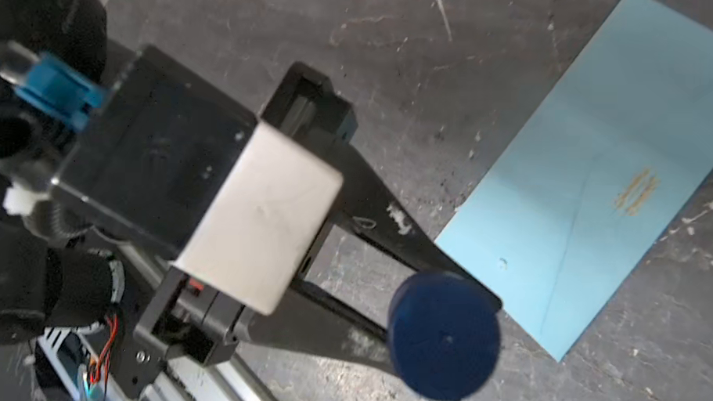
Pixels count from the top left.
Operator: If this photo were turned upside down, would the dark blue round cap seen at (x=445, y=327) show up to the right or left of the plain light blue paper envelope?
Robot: right
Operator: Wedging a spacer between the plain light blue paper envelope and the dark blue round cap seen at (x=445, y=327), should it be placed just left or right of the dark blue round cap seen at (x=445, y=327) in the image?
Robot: right
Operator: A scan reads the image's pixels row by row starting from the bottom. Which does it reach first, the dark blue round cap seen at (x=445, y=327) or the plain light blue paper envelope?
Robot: the dark blue round cap
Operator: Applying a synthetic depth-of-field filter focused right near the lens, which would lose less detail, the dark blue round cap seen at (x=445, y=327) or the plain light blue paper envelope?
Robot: the dark blue round cap
